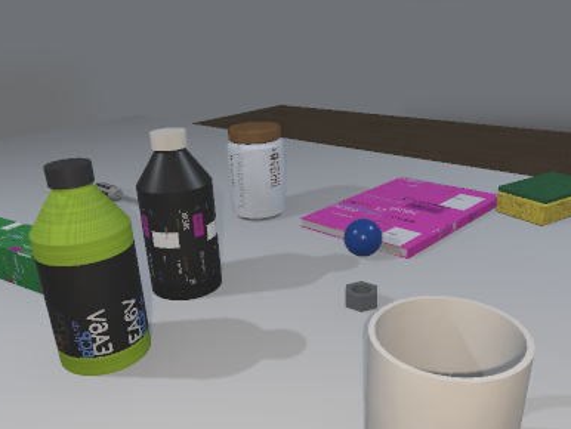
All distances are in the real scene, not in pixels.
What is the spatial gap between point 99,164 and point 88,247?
65.5 centimetres

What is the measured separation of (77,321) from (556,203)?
0.500 meters

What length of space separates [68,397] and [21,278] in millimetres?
194

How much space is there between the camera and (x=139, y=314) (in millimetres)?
372

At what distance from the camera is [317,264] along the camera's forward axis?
518mm

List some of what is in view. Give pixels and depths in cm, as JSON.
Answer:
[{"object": "mug", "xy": [444, 422], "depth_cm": 22.1}, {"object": "book", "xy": [406, 213], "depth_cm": 60.9}, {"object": "bottle", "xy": [89, 272], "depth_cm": 33.4}]

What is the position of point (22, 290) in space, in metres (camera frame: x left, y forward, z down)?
(0.249, 0.487, 0.072)

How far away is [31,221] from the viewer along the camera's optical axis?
673 mm

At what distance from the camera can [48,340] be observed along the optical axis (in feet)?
1.323

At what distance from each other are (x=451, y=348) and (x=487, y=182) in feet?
1.661

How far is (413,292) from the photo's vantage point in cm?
45.7

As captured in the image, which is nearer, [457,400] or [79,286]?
[457,400]

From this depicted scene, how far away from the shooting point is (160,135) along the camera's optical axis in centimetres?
42.7

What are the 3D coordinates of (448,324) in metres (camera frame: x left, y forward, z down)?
(-0.087, 0.281, 0.059)

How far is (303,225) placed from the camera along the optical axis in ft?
2.010

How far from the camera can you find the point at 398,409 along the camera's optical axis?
0.231 m
